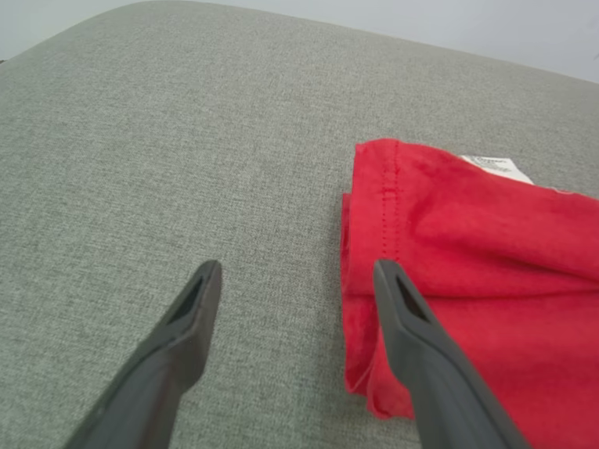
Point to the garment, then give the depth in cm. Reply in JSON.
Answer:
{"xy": [559, 308], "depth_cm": 14.4}

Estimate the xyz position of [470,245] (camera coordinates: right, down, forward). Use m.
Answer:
(0.064, 0.008, 0.145)

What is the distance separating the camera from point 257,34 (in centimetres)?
33.1

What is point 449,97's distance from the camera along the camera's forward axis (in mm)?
273

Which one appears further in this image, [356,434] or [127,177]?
[127,177]

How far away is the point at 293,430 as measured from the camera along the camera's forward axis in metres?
0.128

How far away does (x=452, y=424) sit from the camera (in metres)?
0.063

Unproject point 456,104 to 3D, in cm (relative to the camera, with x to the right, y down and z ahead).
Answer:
(10.7, -8.2, 26.5)

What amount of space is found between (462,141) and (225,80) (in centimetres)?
15.5

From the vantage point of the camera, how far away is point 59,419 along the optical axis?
0.123 m

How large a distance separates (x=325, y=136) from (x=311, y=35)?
0.560 feet

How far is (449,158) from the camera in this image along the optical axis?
0.516ft

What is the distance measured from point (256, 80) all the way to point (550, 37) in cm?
50.2

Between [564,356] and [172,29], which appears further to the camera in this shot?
[172,29]

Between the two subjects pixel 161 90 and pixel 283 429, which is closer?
pixel 283 429

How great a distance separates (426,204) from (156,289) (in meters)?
0.110

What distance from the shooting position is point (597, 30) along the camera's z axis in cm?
52.3

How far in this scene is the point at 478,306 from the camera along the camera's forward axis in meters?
0.143
